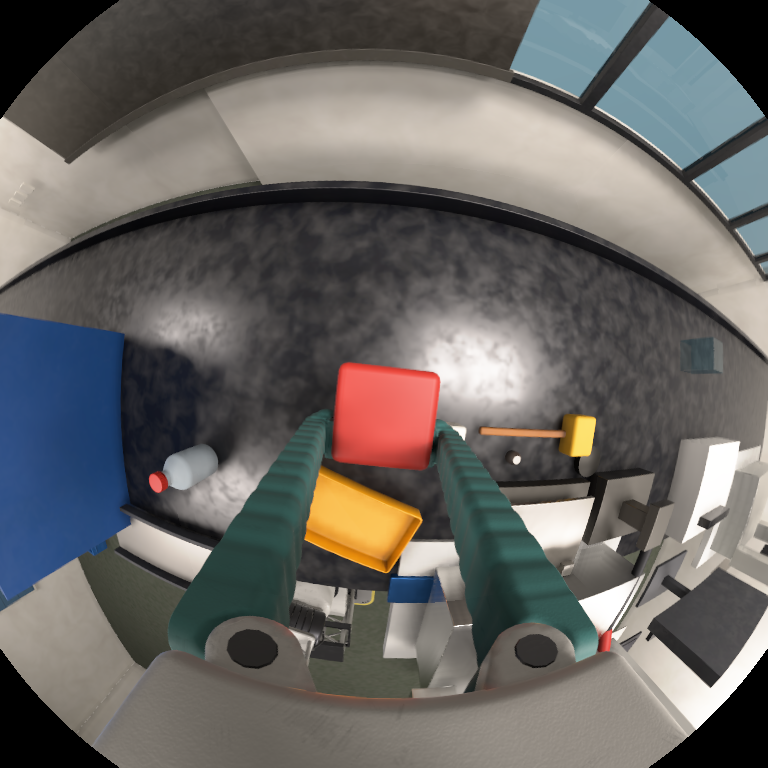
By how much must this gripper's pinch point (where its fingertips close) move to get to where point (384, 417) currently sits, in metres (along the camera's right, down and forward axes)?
(0.003, -0.029, -0.060)

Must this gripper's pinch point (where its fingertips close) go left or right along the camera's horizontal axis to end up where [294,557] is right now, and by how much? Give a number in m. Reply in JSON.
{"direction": "left", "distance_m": 0.028}

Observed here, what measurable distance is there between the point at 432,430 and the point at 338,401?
85 mm

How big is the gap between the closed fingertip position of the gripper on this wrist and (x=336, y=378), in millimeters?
209

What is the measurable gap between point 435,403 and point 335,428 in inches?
3.51

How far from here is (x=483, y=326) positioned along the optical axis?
1.578 ft

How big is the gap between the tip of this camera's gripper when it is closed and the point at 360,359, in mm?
210

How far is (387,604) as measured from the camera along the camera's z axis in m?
1.43

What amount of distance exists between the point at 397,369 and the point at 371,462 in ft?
0.28

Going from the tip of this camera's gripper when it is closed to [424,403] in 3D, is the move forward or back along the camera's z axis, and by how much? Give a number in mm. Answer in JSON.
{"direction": "back", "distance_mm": 60}

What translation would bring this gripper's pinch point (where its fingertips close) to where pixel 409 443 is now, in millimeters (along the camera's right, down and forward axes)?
(25, -6, -59)

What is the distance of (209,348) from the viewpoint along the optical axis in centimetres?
47.4

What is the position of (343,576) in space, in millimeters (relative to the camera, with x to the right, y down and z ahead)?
(-85, 402, 488)

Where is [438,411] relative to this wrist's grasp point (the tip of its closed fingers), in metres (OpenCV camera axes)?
(0.098, -0.009, 0.185)

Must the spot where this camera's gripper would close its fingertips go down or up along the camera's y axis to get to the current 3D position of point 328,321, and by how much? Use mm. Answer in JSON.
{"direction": "up", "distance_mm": 166}

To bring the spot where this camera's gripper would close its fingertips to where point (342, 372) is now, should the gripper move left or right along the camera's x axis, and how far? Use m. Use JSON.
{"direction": "left", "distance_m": 0.032}

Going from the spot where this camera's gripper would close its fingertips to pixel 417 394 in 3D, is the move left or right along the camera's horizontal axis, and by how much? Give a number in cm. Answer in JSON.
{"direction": "right", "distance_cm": 3.1}

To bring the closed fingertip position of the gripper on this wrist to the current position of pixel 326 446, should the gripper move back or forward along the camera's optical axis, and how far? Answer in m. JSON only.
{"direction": "back", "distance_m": 0.036}

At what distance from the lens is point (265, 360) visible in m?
0.48

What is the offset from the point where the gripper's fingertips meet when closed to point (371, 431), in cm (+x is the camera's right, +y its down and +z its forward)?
(-0.8, -1.7, -6.0)
